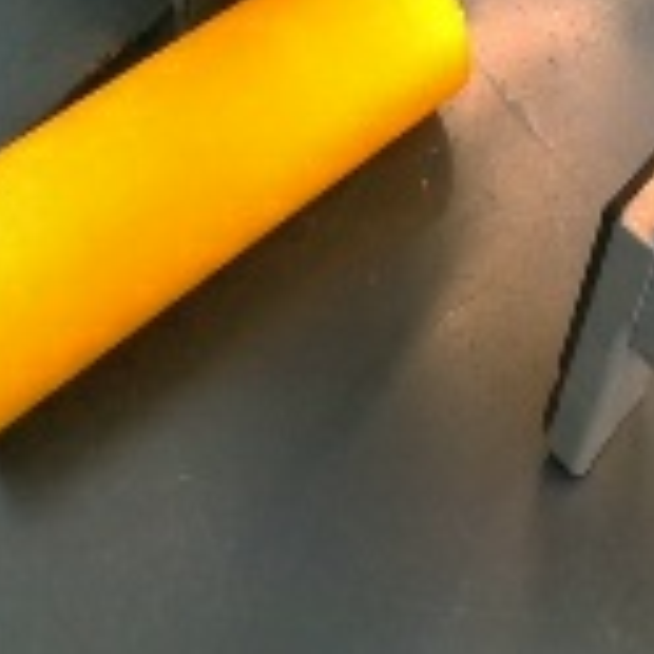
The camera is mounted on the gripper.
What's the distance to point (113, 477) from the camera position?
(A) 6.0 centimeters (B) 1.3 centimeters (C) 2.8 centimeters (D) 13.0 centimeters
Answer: (D)
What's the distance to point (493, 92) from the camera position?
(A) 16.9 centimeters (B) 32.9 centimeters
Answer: (A)
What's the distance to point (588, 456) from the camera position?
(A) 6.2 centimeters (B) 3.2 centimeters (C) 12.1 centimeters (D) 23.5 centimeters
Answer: (C)
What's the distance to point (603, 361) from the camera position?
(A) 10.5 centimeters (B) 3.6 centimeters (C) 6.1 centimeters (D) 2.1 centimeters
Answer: (A)
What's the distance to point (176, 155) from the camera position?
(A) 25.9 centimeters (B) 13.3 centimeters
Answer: (B)
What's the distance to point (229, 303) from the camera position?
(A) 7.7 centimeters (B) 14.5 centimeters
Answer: (B)
